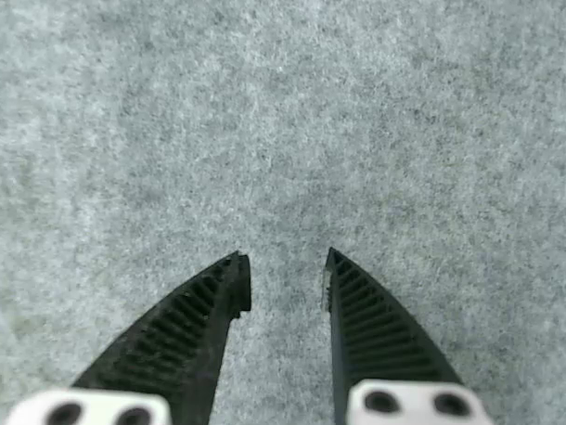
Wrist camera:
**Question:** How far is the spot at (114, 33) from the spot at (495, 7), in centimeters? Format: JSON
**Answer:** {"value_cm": 12.4}

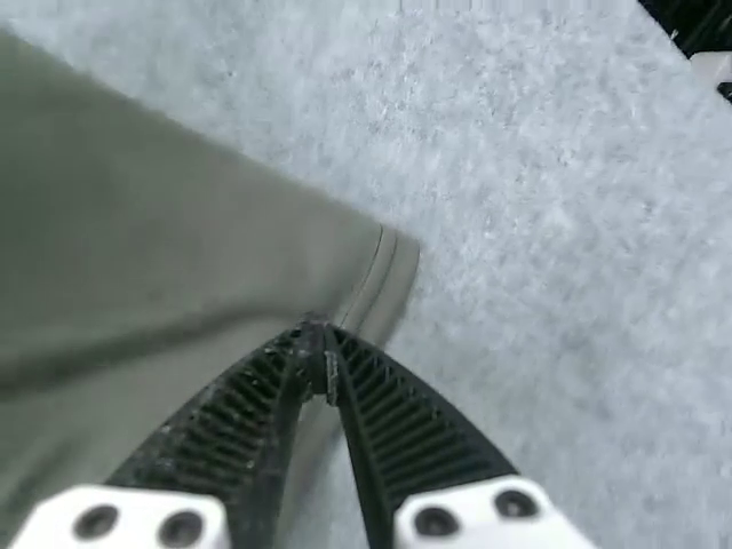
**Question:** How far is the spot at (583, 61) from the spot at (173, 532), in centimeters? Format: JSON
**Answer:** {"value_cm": 23.0}

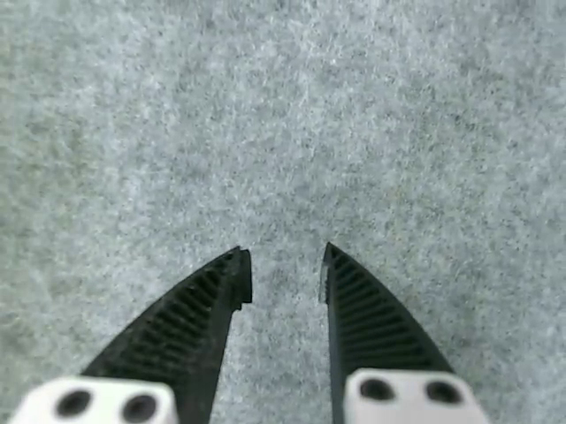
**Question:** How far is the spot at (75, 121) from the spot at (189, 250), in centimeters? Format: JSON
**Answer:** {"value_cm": 5.4}

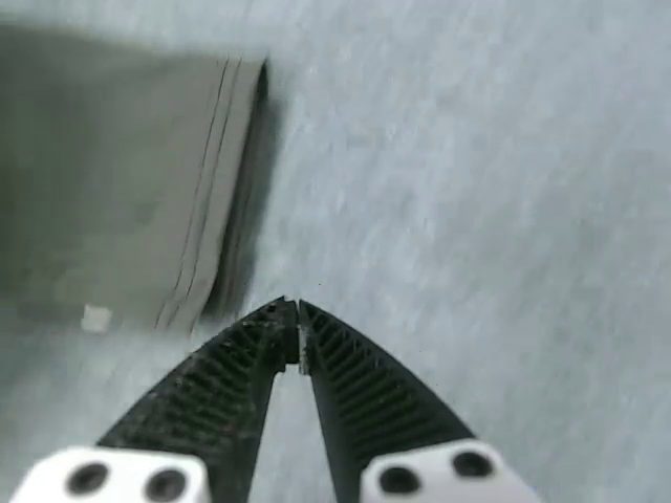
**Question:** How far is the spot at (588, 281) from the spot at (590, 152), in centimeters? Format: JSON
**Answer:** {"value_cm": 7.7}

